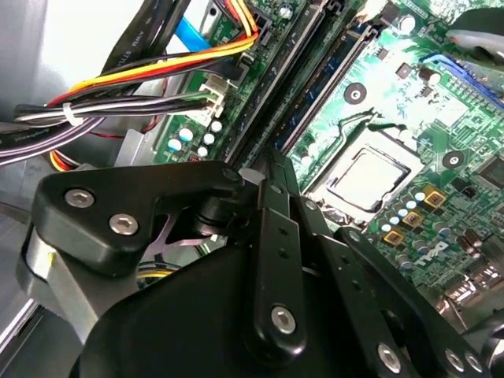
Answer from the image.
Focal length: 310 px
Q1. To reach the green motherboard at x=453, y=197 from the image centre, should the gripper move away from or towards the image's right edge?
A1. Towards.

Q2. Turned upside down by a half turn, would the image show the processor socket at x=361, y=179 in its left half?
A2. Yes.

